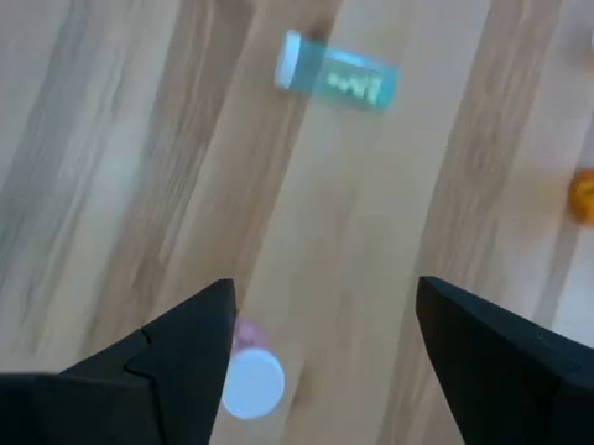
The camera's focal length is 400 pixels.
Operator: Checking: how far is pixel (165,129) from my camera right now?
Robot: 21 cm.
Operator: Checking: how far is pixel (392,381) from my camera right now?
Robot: 24 cm.
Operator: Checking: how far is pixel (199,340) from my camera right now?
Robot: 8 cm.
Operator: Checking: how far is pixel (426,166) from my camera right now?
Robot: 24 cm.
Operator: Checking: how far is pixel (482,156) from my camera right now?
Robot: 25 cm.
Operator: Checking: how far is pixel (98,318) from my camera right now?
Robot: 20 cm.
